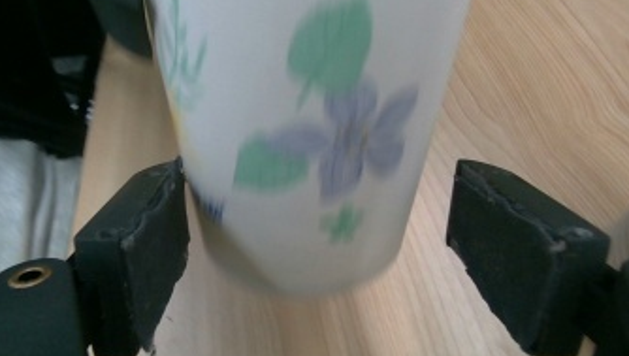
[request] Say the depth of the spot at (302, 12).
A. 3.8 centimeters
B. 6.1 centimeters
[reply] B. 6.1 centimeters
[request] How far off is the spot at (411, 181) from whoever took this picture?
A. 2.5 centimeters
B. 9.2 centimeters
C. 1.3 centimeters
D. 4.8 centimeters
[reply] B. 9.2 centimeters
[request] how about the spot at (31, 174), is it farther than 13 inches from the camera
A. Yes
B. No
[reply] B. No
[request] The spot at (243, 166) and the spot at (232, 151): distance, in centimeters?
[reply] 0.5 centimeters.
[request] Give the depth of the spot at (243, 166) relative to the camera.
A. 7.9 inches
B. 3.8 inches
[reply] B. 3.8 inches
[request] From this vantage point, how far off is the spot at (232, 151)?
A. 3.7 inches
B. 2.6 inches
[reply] A. 3.7 inches
